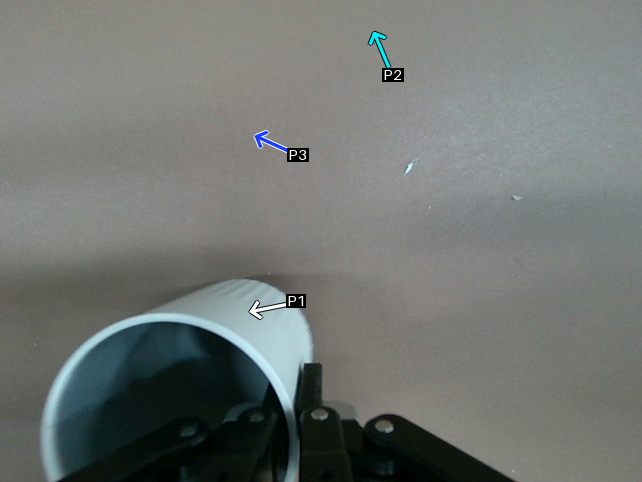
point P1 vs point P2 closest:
Point P1
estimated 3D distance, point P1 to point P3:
4 in
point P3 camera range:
9 in
